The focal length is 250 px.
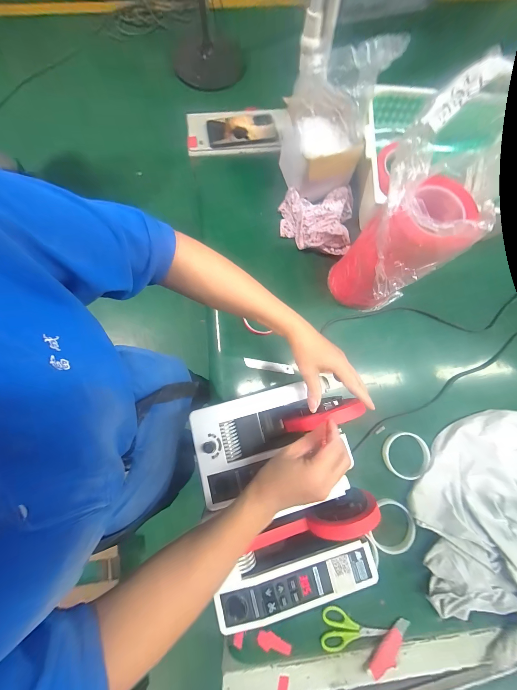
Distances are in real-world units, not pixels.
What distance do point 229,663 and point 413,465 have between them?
0.46m

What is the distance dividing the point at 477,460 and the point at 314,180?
24.51 inches

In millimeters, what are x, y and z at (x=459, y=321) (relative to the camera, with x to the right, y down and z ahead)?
(430, -51, 533)

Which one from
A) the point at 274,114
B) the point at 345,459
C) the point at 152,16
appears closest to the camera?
the point at 345,459

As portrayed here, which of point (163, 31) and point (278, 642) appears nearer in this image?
point (278, 642)

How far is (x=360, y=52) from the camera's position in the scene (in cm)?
37.3

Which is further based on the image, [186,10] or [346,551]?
[186,10]

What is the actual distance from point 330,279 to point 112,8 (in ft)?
8.41

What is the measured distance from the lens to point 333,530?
0.31 meters

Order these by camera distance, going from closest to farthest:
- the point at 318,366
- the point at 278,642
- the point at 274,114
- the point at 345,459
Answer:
1. the point at 345,459
2. the point at 318,366
3. the point at 278,642
4. the point at 274,114

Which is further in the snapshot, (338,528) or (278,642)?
(278,642)

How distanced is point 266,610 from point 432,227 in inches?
19.88

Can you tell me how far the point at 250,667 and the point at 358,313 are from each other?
0.65 metres

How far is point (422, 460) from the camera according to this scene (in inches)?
18.54

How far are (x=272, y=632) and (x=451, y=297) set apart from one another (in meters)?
0.72

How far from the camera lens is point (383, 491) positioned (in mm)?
468

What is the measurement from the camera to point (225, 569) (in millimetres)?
239

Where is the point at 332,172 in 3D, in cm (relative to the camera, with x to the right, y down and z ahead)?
(15.5, -36.2, 52.3)

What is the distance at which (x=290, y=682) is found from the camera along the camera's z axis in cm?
39.7

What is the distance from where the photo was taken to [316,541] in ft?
1.11

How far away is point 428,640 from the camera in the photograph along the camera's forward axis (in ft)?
1.39

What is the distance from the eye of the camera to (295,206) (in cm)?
54.7

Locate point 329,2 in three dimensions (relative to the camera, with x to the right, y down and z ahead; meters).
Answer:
(0.119, -0.576, 0.419)
